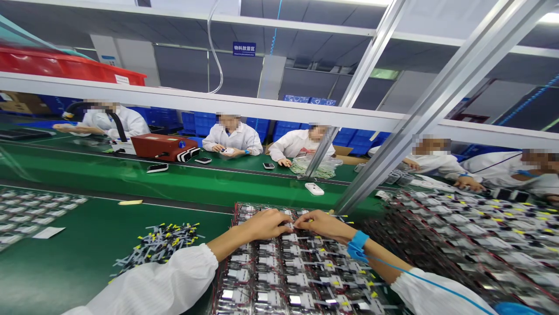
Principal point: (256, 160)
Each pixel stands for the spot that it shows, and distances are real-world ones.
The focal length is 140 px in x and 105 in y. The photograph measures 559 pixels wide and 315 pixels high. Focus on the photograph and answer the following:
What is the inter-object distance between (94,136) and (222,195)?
1.407 m

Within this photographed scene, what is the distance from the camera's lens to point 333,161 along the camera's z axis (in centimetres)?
85.3

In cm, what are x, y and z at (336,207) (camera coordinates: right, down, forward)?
(27.6, 21.7, 47.4)

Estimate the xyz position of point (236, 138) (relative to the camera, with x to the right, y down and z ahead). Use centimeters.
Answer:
(-16.2, -22.2, 111.2)

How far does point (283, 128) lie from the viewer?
326.4 cm

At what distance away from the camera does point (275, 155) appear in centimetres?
105.2

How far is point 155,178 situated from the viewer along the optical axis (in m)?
0.970

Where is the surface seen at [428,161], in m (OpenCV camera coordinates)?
(1.623, 0.028, 1.291)

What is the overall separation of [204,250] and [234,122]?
1044 mm

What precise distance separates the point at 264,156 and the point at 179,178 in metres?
0.625

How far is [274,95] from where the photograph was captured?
154.49 inches

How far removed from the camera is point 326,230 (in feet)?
0.944

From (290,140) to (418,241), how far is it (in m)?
0.879

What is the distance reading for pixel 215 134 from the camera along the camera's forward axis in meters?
1.123

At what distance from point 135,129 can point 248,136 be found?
903 millimetres

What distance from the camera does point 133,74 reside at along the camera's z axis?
47.1 centimetres

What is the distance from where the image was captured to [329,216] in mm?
317

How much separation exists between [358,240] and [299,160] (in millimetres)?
749
